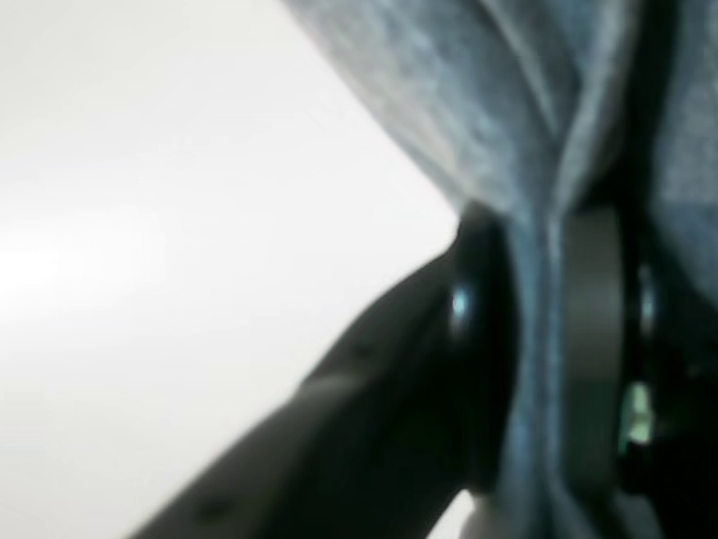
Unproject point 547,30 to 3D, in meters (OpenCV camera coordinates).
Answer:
(0.028, -0.036, 0.102)

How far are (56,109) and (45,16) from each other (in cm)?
2.1

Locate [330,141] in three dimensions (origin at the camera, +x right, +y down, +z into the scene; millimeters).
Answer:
(-5, -26, 147)

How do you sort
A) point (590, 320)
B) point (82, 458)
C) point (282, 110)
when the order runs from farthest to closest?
point (82, 458) > point (282, 110) > point (590, 320)

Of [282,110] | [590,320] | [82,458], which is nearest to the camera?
[590,320]

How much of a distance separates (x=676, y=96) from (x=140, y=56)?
11.8 centimetres

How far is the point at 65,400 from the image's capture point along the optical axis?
0.219 m

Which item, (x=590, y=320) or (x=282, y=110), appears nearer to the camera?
(x=590, y=320)

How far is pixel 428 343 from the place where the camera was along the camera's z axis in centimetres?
8.9

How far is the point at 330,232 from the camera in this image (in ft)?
0.500

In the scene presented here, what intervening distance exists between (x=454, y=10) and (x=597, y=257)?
4.5cm

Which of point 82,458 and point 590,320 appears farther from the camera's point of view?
point 82,458

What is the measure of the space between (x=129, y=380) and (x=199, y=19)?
9.5 centimetres

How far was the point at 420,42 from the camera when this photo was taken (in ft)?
0.357

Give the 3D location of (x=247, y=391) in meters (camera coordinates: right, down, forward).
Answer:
(-0.025, 0.029, 0.179)

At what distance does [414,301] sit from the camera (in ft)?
0.318

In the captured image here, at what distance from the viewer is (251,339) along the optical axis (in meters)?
0.172

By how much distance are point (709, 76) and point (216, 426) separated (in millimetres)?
144

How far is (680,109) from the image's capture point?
0.325 ft

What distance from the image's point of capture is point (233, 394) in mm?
181

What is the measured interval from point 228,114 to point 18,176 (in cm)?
7.0

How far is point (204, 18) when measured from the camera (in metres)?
0.157

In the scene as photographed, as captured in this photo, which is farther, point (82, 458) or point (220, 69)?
point (82, 458)
